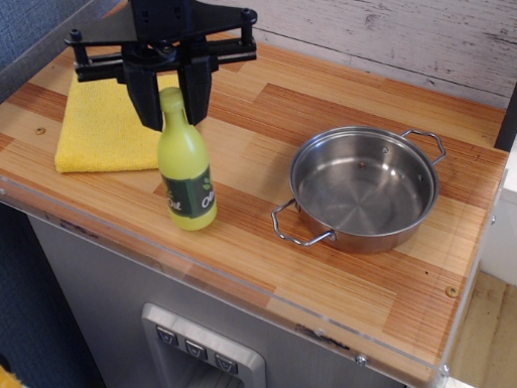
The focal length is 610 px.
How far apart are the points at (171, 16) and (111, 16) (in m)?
0.04
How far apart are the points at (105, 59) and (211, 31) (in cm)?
6.1
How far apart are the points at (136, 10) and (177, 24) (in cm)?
2.3
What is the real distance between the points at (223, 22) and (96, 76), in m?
0.08
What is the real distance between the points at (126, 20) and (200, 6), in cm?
4.1
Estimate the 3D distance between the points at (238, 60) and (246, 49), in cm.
0.9
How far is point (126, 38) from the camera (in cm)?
31.8
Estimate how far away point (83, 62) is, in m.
0.33
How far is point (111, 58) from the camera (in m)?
0.34
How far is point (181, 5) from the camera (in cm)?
30.8
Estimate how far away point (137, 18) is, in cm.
30.8
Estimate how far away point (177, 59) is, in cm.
33.9
